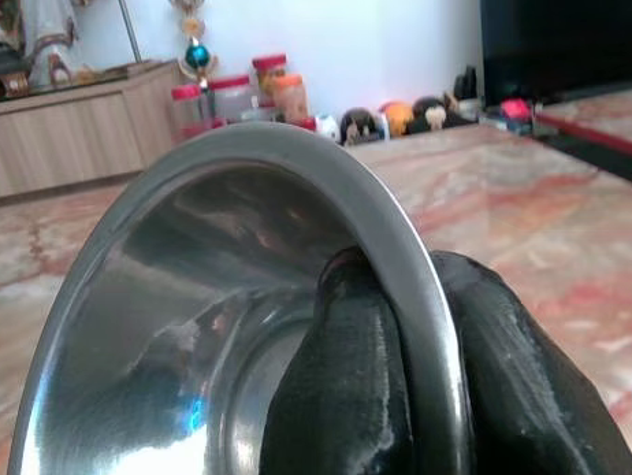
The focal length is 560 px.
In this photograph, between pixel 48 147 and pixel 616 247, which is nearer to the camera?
pixel 616 247

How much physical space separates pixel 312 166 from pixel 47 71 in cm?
135.9

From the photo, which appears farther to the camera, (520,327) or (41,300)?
(41,300)

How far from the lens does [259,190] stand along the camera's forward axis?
0.117m

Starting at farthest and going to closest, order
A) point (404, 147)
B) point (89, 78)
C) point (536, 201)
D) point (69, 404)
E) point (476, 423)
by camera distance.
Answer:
point (89, 78) → point (404, 147) → point (536, 201) → point (69, 404) → point (476, 423)

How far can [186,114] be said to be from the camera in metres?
1.344

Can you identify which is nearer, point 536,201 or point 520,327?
point 520,327

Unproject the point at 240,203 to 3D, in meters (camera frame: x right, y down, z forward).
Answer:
(-0.017, -0.008, 0.125)

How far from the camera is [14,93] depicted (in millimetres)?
1059

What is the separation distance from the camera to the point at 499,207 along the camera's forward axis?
58.8 cm

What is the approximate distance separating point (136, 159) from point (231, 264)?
1.006 meters

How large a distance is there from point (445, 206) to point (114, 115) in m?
0.700

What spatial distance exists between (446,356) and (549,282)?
0.398 m

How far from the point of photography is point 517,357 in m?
0.062

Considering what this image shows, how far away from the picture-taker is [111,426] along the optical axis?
14.2 cm

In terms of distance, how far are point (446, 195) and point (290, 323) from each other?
0.539 meters

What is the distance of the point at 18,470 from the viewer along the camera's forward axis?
131mm

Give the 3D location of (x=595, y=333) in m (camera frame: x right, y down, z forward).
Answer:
(0.185, 0.063, 0.354)

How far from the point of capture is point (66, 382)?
0.139 m

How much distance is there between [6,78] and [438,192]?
33.42 inches

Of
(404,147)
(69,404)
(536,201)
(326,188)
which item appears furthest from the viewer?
(404,147)

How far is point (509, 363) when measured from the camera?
62 mm

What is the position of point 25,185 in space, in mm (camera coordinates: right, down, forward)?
(-558, -100, 1085)
